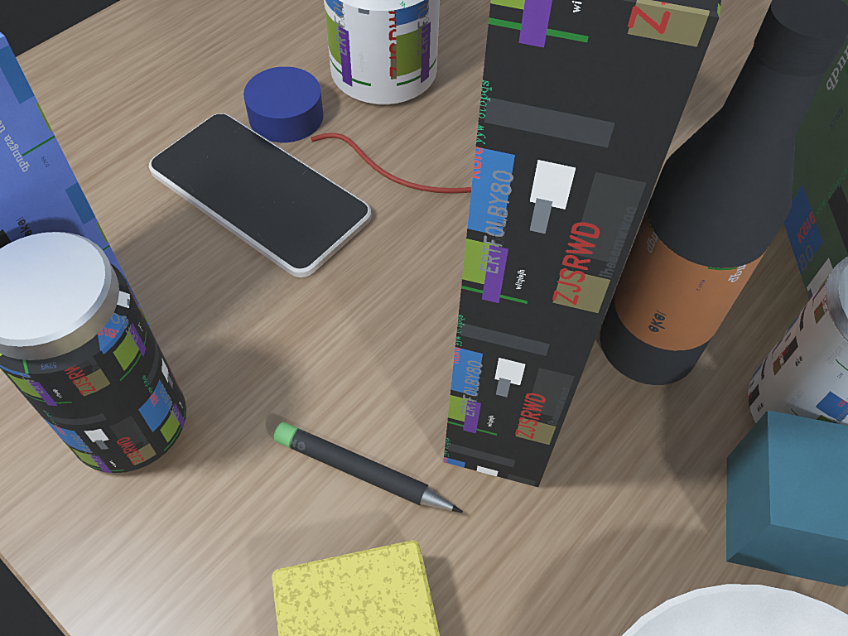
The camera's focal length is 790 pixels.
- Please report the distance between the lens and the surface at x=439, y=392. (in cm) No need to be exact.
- 46cm.
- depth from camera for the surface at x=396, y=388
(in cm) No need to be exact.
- 46cm.
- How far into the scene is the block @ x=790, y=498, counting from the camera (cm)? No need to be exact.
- 37cm.
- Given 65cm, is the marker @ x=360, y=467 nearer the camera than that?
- Yes.
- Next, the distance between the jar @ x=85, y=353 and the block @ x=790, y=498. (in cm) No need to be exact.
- 32cm.
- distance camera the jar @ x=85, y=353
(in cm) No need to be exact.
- 33cm.
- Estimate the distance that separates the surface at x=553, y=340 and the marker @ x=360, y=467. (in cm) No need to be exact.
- 16cm.
